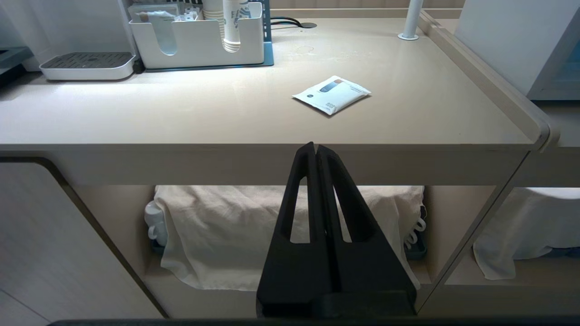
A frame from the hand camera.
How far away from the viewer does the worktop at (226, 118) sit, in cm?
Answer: 52.2
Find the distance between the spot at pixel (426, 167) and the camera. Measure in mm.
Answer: 493
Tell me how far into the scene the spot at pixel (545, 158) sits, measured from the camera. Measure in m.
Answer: 0.478
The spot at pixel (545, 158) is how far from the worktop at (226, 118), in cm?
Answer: 53.6
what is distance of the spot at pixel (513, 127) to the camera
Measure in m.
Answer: 0.491
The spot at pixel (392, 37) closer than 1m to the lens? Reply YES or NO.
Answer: YES
